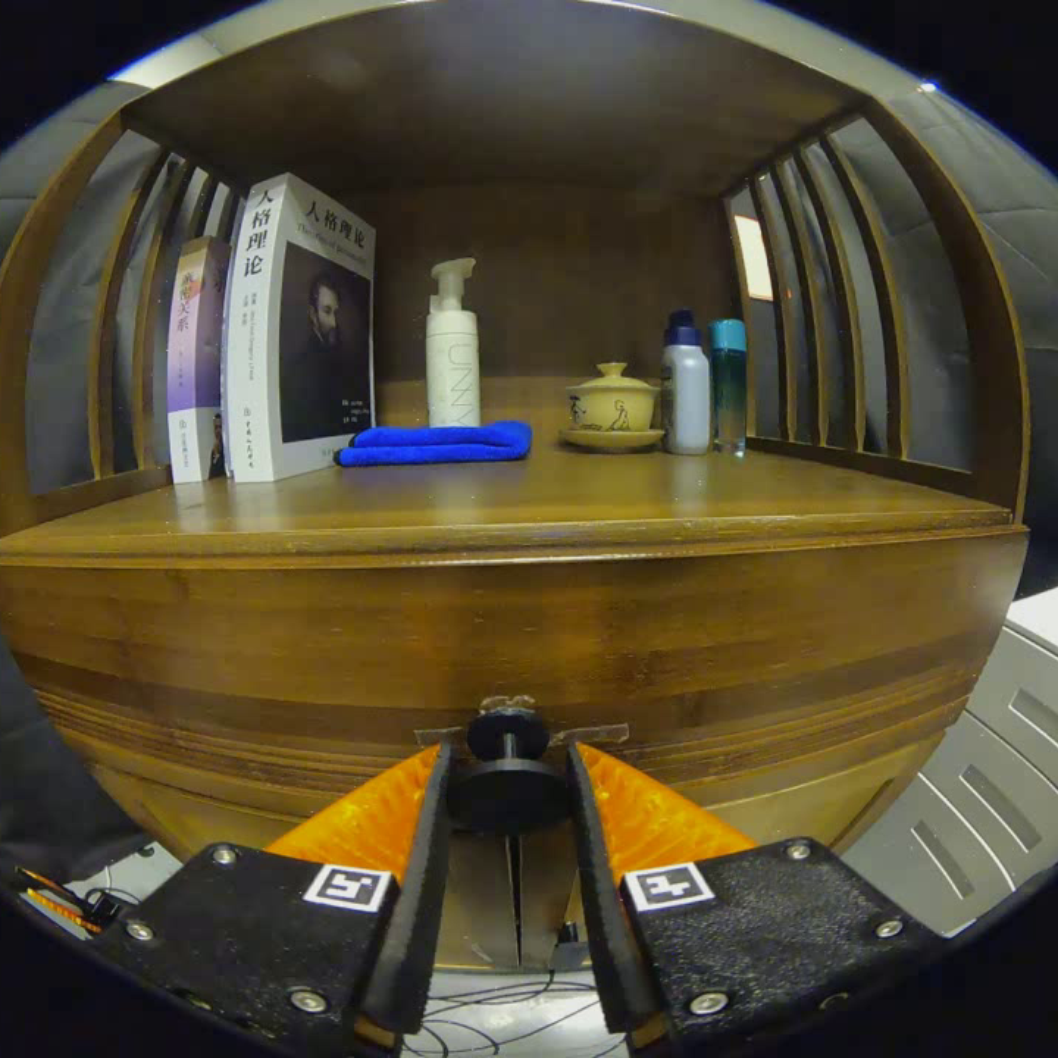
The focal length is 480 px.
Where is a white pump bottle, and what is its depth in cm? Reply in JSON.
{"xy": [454, 351], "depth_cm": 35.1}
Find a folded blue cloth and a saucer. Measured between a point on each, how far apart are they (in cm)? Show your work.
Folded blue cloth: pixel (437, 444), depth ≈ 33.0 cm
Saucer: pixel (613, 444), depth ≈ 36.2 cm
Difference across the image ≈ 13.2 cm
Depth difference = 36.2 - 33.0 = 3.2 cm
Straight-line distance = √(difference across the image² + depth difference²) = √(13.2² + 3.2²) = 13.6 cm
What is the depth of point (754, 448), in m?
0.434
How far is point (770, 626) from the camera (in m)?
0.142
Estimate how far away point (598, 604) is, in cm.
13.6
